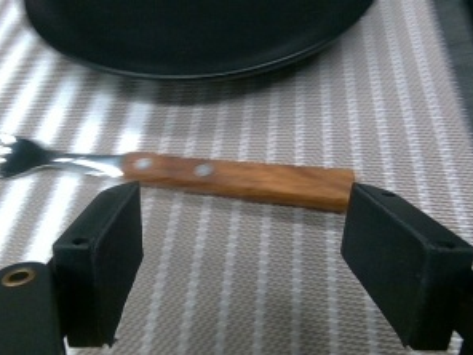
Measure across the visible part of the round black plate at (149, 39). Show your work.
Physical span ≈ 14.1 cm
Edge pixels: (45, 39), (334, 39)
Span in the image = 334 - 45 = 289 px
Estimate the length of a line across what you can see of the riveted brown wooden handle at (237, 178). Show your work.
Physical span ≈ 1.5 cm
Edge pixels: (235, 197), (239, 162)
Span in the image = sqrt((239 - 235)^2 + (197 - 162)^2) = 35 px
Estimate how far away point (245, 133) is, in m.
0.167
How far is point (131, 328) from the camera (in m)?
0.125
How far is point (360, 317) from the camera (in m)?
0.120
